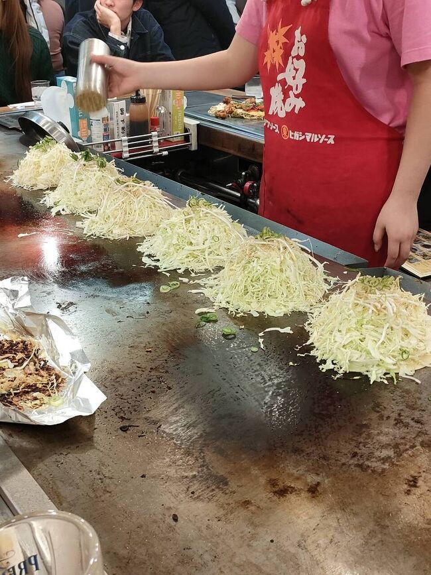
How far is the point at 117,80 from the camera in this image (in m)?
3.15

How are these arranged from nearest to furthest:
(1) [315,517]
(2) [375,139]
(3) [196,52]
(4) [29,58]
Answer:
(1) [315,517], (2) [375,139], (4) [29,58], (3) [196,52]

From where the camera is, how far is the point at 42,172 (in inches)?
132

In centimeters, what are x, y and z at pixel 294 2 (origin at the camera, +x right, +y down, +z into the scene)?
(35, -127, 250)

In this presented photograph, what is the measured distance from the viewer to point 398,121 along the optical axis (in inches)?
96.8

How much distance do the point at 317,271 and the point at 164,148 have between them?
2.39 meters

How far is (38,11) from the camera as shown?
7293 millimetres

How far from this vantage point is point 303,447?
4.61 feet

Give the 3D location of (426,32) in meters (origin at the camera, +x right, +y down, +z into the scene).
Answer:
(0.75, -0.91, 2.00)

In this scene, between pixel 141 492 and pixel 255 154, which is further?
pixel 255 154

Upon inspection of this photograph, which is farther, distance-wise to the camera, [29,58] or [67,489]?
[29,58]

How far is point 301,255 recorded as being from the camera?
2.20 m

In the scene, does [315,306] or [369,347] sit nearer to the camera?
[369,347]

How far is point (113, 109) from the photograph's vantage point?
12.6 feet

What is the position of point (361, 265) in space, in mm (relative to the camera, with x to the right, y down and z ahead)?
(623, -93, 2379)

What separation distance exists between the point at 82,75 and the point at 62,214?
74cm

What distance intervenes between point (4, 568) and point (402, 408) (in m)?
1.13

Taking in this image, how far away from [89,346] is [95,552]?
111 cm

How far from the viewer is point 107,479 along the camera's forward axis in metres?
1.31

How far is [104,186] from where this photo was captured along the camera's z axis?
3061 mm

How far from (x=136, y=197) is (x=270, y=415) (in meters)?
1.65

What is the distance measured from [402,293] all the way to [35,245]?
5.43ft

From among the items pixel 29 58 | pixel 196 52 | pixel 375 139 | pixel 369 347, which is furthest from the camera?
pixel 196 52
